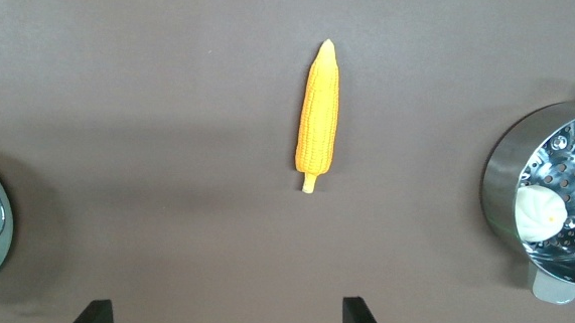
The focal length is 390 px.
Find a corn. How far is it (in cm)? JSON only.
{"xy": [318, 115], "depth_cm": 51.1}
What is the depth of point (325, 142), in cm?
51.6
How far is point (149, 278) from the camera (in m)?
0.618
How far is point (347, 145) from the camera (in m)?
0.556
